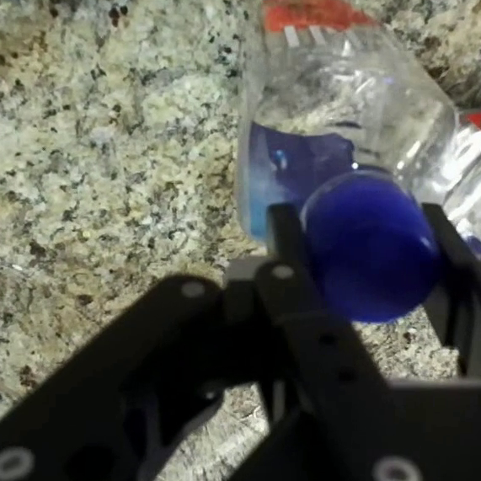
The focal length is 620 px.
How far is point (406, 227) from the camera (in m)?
0.140
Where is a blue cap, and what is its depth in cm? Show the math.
Pixel: (369, 235)
Edges: (336, 181), (403, 315)
Span in the image = √((403 − 336)² + (315 − 181)²) = 150 px
Physical span ≈ 3.6 cm
Distance = focal length × physical span / span in the image = 620 × 3.6 / 150 = 14.9 cm
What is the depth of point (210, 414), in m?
0.121
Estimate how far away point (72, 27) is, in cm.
28.6
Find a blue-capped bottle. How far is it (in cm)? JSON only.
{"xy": [335, 61], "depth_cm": 20.3}
